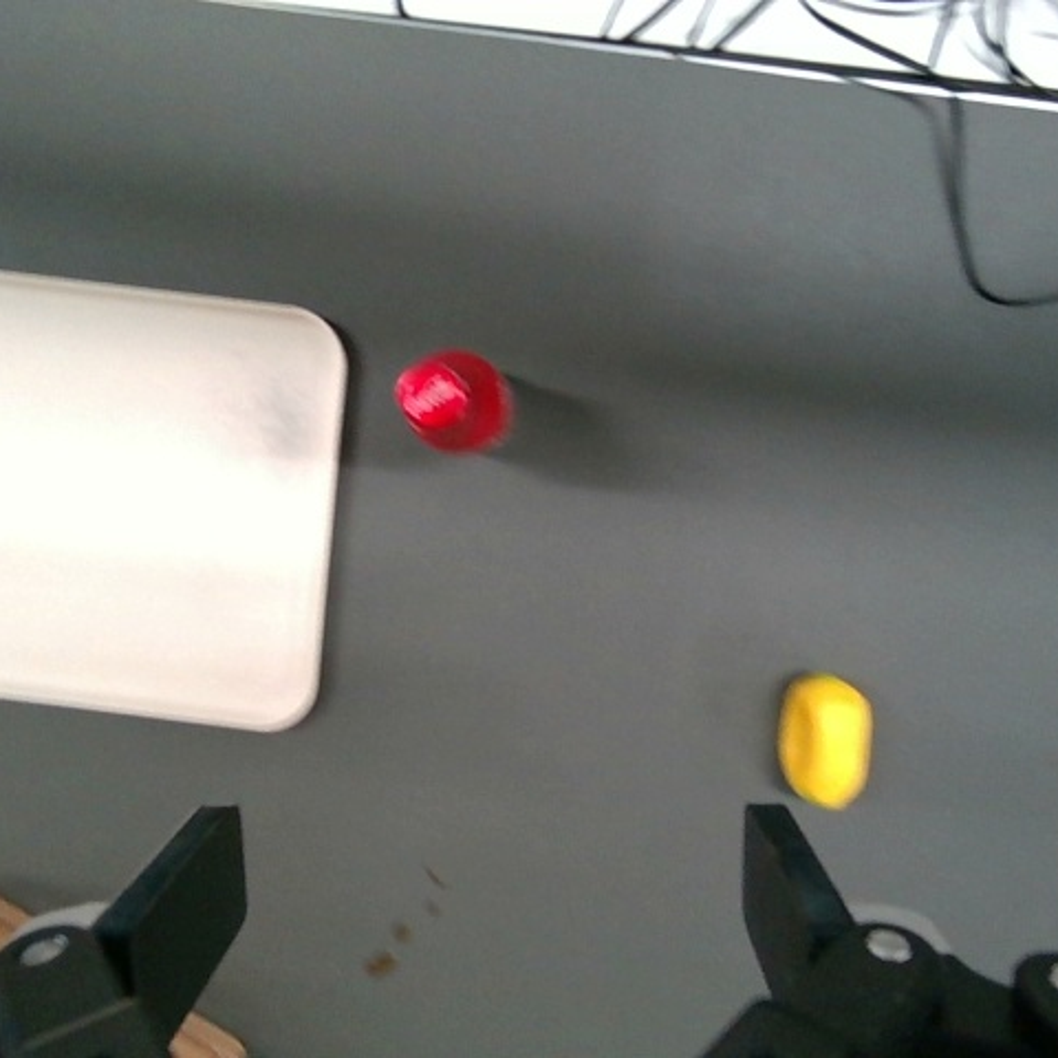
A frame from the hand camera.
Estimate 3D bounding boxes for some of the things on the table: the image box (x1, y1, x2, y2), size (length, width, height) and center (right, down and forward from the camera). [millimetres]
red cylinder: [395, 350, 514, 454]; [43, 41, 185]; [-28, -62, 440] mm

